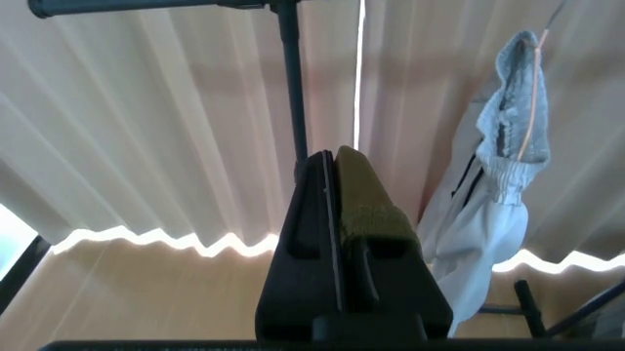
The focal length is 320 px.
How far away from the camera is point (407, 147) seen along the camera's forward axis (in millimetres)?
781

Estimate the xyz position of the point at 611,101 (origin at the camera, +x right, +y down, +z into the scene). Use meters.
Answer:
(0.593, -0.144, 0.613)

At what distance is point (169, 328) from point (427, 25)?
124.2cm

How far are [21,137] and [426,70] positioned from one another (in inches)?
43.11

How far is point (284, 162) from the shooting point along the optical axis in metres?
0.845

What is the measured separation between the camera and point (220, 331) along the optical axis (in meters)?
1.102

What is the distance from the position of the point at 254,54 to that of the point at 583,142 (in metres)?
0.742

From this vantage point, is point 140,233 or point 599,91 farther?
point 140,233

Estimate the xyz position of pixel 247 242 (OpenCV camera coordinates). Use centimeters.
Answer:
(-24.2, 26.0, 121.1)

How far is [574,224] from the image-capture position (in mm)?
905

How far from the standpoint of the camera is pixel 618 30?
1.698ft

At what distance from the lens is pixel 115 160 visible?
0.918 m

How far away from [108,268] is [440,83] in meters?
1.419

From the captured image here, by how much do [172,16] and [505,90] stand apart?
57.5 cm

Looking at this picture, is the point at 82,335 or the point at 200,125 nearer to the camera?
the point at 200,125

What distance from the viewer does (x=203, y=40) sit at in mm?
620

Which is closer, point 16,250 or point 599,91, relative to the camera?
point 599,91

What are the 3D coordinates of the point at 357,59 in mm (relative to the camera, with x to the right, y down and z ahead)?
(92, -224, 612)

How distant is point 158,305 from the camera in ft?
3.901

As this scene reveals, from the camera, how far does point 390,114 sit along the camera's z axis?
70.8 cm

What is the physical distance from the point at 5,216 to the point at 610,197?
2.052 m
